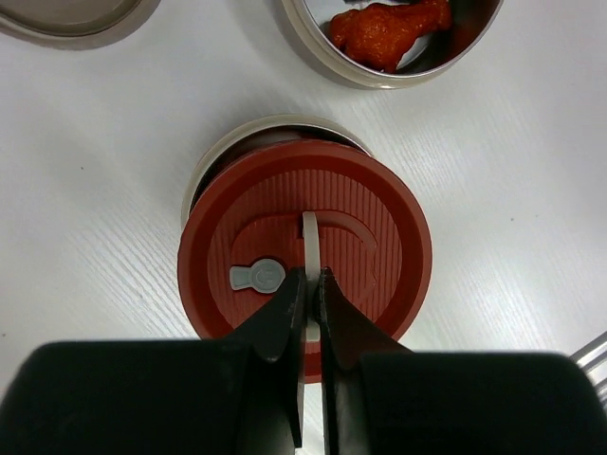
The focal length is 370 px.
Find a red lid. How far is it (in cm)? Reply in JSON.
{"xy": [245, 218], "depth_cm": 15.9}
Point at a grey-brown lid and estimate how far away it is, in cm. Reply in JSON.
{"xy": [68, 24], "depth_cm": 18.2}
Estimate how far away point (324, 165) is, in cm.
15.6
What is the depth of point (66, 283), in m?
0.23
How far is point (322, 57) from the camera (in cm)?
17.8
